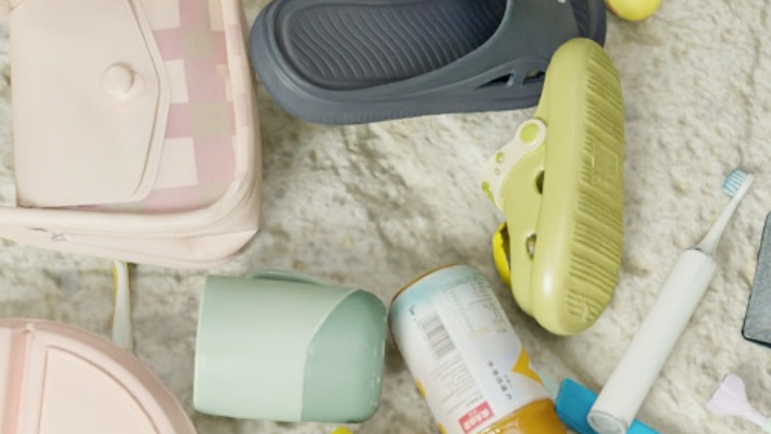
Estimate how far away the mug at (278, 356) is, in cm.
84.1
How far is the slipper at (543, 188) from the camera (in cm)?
89.3
